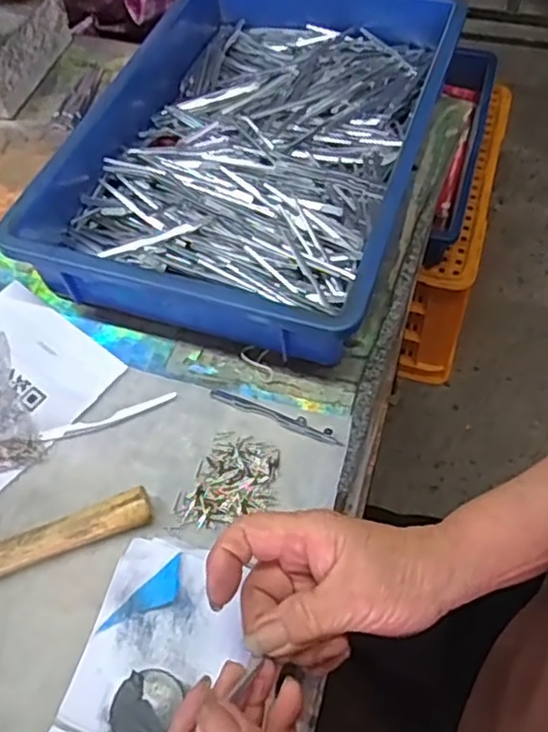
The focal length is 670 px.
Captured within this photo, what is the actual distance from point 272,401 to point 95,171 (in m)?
0.267

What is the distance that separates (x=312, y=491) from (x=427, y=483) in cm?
60.5

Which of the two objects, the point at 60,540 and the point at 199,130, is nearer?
the point at 60,540

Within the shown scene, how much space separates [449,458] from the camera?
3.412 feet

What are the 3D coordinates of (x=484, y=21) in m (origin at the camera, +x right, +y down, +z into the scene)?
(0.480, -0.781, 1.461)

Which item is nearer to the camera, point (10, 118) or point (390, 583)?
point (390, 583)

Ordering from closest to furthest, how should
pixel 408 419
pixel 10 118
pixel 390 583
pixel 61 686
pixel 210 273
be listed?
pixel 390 583, pixel 61 686, pixel 210 273, pixel 10 118, pixel 408 419

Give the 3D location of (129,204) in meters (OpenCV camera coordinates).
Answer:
(-0.123, -0.141, 0.581)

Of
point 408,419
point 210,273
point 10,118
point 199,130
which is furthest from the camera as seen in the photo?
point 408,419

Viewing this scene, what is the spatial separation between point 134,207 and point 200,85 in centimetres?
18.8

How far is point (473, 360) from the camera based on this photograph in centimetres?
111.0

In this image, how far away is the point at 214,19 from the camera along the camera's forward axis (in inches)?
28.86

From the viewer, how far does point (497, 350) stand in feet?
3.637

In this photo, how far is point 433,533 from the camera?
0.324 meters

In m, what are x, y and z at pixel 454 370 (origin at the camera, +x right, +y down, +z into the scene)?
(0.308, 0.004, 1.112)

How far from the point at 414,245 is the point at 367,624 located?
13.71 inches

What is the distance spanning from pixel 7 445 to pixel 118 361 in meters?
0.099

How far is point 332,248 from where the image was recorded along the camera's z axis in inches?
21.33

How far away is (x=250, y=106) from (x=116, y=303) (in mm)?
253

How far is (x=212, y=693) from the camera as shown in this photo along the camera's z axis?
286 mm

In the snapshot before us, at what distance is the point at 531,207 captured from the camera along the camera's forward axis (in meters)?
1.255

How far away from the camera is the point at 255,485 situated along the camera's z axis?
0.472 meters

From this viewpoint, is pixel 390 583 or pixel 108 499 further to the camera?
pixel 108 499
